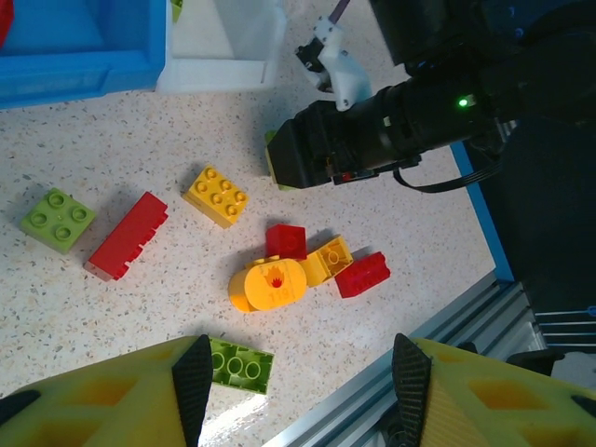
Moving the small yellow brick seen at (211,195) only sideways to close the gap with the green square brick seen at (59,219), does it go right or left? left
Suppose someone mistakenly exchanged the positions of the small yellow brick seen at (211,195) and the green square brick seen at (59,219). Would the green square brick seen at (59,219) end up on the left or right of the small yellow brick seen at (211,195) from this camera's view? right
